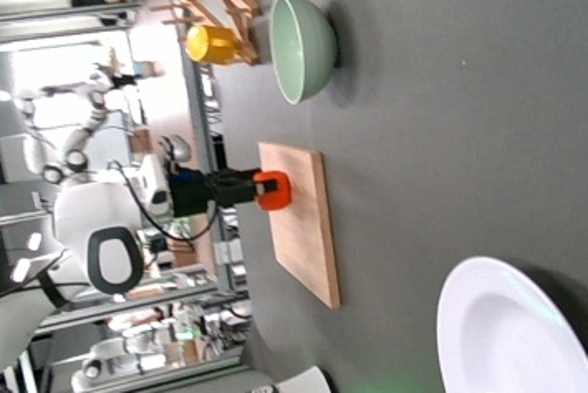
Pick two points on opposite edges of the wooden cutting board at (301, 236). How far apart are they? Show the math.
Physical size ~ 24.5 cm
Edges: (290, 146), (308, 289)
Apparent size = sqrt((308 - 290)**2 + (289 - 146)**2) = 144 px
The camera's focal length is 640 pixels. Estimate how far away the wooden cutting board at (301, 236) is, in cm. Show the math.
Distance = focal length * physical size / apparent size = 640 * 24.5 / 144 = 108.9 cm
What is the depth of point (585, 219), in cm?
42.4
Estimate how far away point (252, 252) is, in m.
1.593
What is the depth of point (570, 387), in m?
0.454
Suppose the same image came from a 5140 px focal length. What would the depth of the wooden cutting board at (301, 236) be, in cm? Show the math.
Distance = focal length * physical size / apparent size = 5140 * 24.5 / 144 = 874.5 cm
